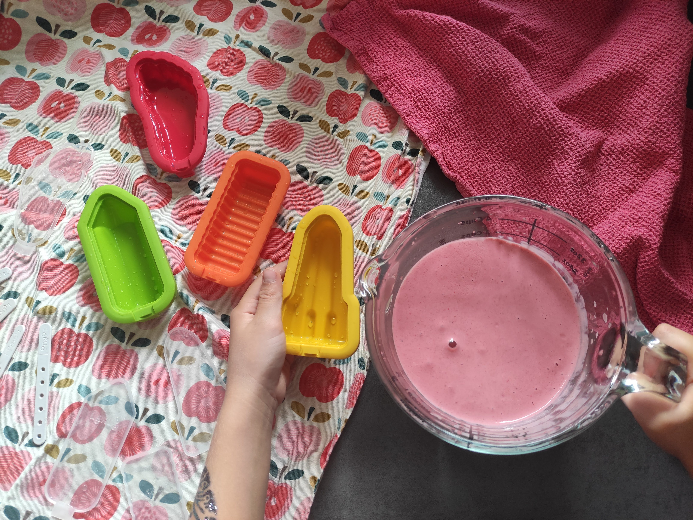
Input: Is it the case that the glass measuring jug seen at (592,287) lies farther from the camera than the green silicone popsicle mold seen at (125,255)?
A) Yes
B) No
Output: B
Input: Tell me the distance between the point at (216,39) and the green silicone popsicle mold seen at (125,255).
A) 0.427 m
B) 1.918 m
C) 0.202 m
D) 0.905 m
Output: C
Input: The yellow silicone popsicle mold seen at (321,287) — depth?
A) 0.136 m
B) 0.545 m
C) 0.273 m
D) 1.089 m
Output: B
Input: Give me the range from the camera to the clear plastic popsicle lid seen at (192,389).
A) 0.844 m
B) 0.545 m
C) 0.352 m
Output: B
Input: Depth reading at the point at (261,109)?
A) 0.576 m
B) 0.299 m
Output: A
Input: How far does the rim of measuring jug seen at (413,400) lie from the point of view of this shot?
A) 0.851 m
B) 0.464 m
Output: B
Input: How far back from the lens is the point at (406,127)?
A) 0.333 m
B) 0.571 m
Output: B
